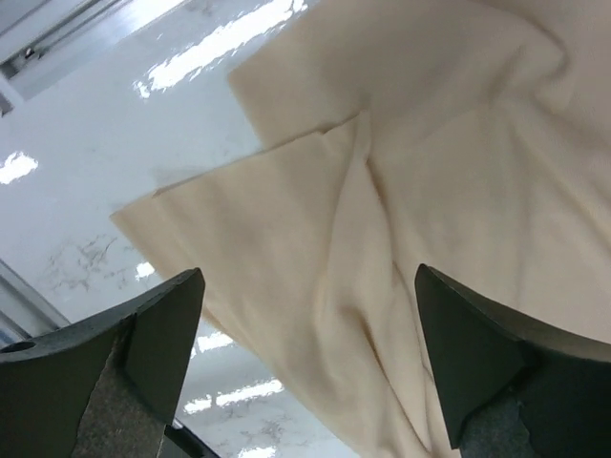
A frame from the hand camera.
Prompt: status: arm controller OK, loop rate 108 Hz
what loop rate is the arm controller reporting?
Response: The arm controller is reporting a loop rate of 108 Hz.

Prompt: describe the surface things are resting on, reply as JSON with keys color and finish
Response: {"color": "white", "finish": "glossy"}

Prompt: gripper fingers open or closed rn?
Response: The gripper fingers are open.

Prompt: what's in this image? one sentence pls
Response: A piece of beige fabric lies rumpled on a shiny white surface, with two dark gripper fingers at the bottom of the view.

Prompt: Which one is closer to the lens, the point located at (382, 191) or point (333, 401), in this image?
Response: the point located at (382, 191)

